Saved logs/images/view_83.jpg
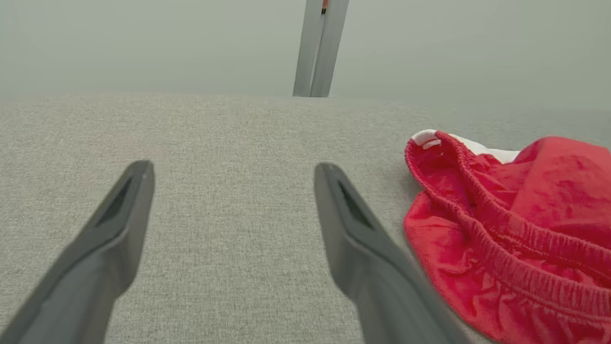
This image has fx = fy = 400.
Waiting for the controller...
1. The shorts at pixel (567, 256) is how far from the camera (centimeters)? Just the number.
26.4
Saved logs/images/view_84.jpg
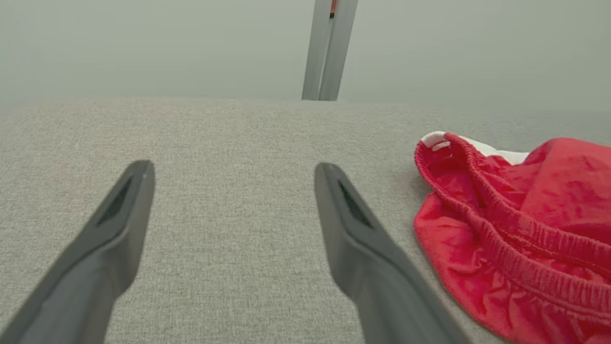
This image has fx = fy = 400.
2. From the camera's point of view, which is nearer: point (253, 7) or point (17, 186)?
point (17, 186)
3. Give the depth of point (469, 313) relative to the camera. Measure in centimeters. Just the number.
25.9
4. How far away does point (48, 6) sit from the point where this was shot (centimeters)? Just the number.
62.4
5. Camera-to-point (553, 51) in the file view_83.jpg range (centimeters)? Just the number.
90.9
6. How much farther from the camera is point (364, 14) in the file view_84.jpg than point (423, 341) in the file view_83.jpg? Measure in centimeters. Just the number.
70.3
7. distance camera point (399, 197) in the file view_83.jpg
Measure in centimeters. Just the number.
33.9
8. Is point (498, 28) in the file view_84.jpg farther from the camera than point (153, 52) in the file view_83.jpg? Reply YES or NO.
YES.
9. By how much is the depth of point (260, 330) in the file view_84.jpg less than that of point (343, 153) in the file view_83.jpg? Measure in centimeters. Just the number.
15.7
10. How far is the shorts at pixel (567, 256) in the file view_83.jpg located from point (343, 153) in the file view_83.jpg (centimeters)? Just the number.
17.9
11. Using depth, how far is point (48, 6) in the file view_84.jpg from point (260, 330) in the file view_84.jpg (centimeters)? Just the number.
70.2
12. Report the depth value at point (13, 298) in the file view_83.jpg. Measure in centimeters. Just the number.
20.2
